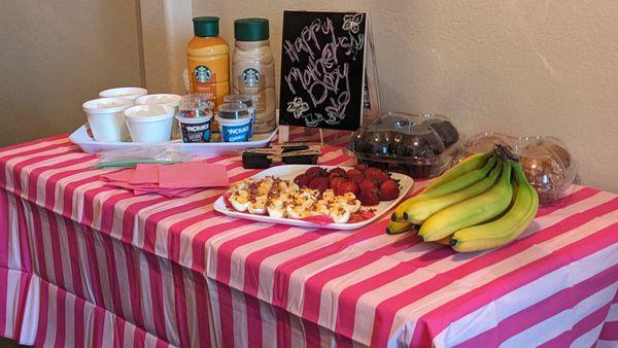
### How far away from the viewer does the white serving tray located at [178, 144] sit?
Somewhere near 97.8 inches.

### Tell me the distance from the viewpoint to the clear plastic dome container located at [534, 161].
Somewhere near 85.7 inches.

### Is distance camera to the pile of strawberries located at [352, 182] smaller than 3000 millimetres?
yes

